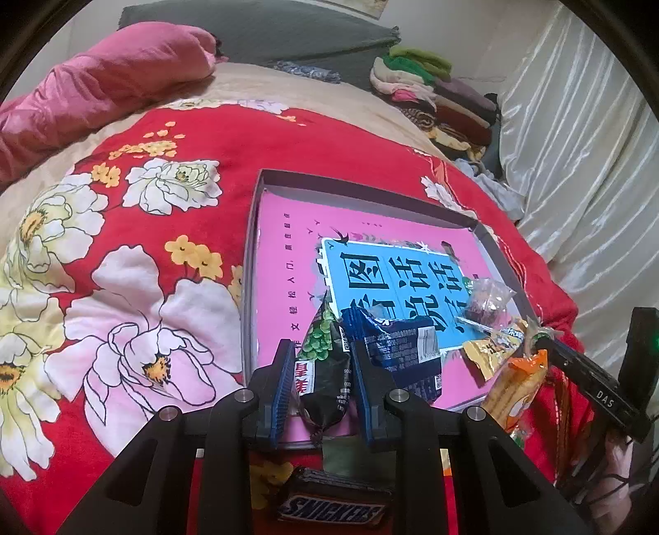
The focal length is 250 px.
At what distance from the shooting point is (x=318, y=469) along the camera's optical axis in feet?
0.343

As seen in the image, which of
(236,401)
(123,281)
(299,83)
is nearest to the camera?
(236,401)

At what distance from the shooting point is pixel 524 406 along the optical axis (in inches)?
4.37

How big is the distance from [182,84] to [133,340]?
74.4 cm

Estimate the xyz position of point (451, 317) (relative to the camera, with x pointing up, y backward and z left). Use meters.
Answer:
(-0.033, -0.215, -0.118)

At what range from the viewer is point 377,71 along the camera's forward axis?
1.333 meters

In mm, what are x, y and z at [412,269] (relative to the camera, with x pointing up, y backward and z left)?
(12, -238, -86)

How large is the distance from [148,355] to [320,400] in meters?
0.115

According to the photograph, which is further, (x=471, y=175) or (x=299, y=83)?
(x=471, y=175)

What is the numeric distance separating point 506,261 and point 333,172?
10.29 inches

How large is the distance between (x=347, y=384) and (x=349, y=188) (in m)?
0.209

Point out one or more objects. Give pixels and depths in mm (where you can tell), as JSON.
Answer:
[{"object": "dark green snack packet", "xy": [323, 371], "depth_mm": 112}, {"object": "blue packet", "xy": [406, 349], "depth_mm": 135}, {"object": "pink quilt", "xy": [94, 86]}, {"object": "grey tray", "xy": [251, 247]}]

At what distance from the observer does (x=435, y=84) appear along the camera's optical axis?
1.194m

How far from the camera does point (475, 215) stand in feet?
1.284

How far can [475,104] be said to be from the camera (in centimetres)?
122.7

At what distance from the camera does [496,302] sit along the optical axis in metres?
0.198

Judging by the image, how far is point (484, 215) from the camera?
0.421 m

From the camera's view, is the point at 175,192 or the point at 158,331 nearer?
the point at 158,331
